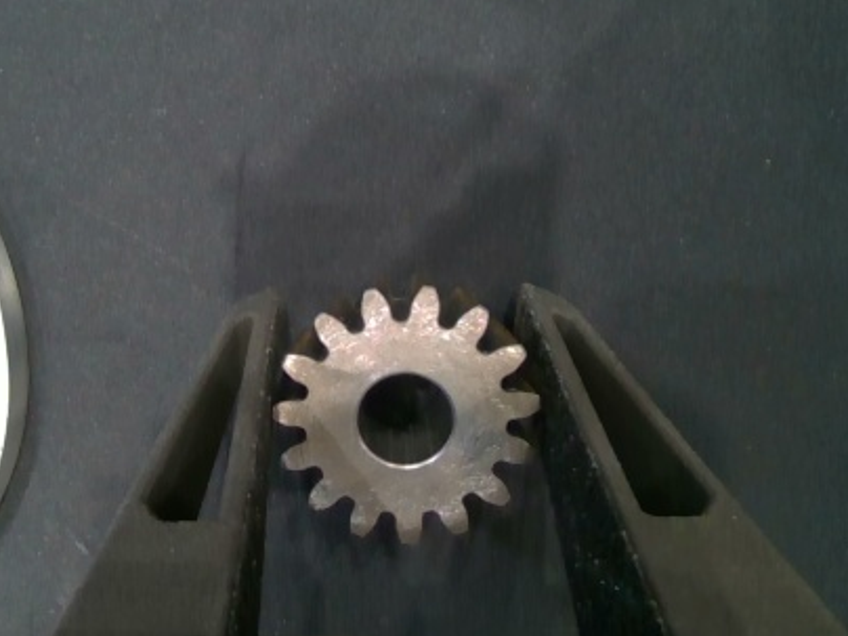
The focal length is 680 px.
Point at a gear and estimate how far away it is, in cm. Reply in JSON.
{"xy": [414, 355], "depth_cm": 10.9}
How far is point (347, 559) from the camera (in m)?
0.141
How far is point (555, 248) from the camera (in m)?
0.124
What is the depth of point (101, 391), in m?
0.138
